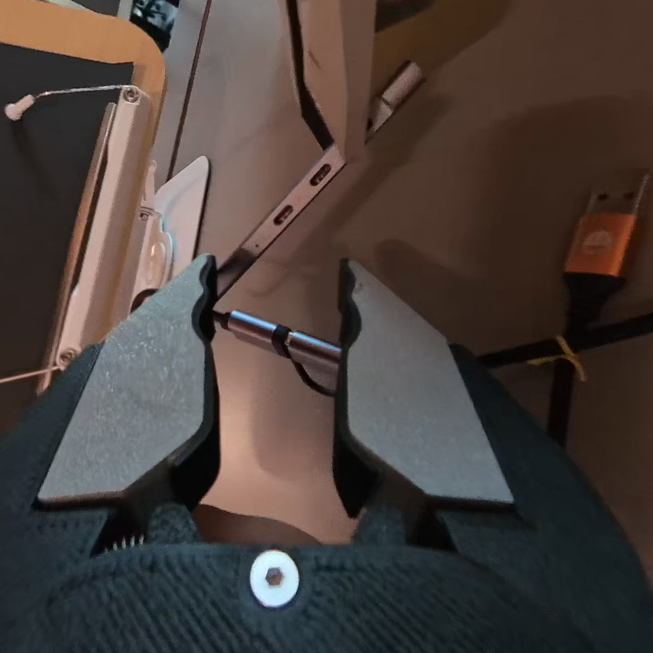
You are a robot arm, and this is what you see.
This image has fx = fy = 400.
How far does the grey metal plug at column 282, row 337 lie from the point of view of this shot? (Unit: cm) 13.7 centimeters
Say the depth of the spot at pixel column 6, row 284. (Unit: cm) 25.3 centimeters
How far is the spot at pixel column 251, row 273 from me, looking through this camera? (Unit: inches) 10.8 inches
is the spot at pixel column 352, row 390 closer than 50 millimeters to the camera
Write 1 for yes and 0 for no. 0
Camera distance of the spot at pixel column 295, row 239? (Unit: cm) 24.2 centimeters
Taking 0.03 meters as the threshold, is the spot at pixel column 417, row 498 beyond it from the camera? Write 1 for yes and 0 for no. 1
